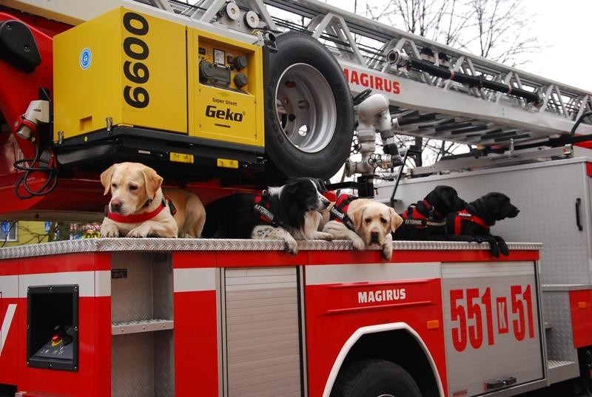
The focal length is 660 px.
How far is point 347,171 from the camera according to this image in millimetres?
5766

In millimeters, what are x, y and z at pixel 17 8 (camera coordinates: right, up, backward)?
(-1673, 1142, -3957)

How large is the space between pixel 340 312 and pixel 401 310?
620 mm

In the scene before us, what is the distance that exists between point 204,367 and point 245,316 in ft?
1.24

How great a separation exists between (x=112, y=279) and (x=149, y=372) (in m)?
0.49

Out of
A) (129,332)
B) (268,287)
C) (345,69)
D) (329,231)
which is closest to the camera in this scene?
(129,332)

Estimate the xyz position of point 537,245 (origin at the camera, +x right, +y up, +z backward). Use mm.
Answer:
(2167, -425, -5910)

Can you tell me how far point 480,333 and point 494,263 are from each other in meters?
0.67

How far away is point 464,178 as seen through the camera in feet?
25.5

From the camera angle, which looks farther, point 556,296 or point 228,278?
point 556,296

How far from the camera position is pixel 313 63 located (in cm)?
509

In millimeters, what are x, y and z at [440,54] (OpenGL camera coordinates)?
(1525, 1521, -6945)

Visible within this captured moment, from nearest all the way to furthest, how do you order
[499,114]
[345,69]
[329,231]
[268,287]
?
[268,287] → [329,231] → [345,69] → [499,114]

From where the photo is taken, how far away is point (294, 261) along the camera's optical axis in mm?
3783

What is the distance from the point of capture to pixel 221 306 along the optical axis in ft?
10.9

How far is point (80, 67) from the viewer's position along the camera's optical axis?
12.3 ft

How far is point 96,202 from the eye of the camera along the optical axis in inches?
169

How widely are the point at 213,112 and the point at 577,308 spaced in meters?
4.34

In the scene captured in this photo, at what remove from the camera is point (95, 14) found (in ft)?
13.7

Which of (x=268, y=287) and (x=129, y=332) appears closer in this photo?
(x=129, y=332)

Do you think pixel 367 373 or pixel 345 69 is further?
pixel 345 69

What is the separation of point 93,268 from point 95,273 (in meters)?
0.02

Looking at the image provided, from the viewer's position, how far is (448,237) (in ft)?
18.5
